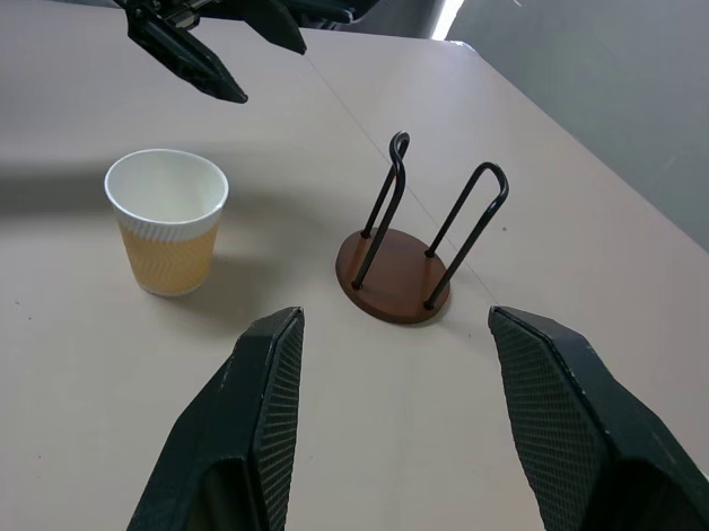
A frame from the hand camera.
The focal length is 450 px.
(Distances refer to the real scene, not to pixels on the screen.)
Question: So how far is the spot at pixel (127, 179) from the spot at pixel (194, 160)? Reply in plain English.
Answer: Roughly 46 mm in a straight line.

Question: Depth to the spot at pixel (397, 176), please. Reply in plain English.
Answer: Depth: 301 mm.

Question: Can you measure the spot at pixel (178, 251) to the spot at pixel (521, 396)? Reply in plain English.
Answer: It comes to 255 mm.

